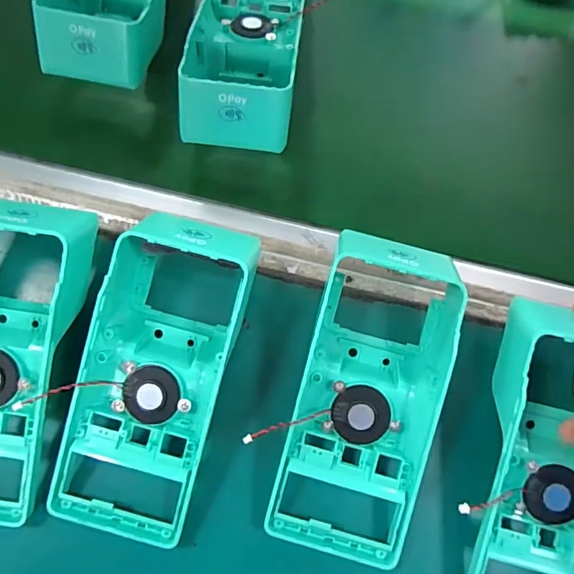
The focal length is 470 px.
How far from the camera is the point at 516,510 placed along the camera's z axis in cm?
28.6

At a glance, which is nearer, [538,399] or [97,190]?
[538,399]

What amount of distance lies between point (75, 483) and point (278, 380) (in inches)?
5.40

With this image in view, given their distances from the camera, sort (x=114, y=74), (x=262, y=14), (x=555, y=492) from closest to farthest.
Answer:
(x=555, y=492), (x=114, y=74), (x=262, y=14)

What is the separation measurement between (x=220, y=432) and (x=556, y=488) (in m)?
0.203

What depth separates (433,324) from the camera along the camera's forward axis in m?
0.311

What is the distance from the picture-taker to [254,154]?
361 mm

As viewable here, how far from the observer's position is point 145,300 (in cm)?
32.0

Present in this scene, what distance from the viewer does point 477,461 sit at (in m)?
0.299

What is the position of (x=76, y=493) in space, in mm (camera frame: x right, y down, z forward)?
(-128, 124, 296)

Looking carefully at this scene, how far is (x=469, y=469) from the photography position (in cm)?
29.9

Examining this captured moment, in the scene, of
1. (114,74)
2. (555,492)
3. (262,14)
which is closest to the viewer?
(555,492)

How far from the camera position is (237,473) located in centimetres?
30.4

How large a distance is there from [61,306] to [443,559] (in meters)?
0.271

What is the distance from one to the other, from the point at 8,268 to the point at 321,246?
221 millimetres

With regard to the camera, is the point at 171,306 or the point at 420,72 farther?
the point at 420,72

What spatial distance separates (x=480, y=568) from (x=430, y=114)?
1.121 ft

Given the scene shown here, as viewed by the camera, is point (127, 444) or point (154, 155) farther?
point (154, 155)

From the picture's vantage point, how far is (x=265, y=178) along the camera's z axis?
356 millimetres

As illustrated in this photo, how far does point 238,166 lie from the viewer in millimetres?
359

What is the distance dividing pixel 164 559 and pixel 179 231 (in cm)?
19.2

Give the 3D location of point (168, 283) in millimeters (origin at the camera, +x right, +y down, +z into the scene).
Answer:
(-81, -3, 322)

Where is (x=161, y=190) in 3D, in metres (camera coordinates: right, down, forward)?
(-0.095, -0.073, 0.350)
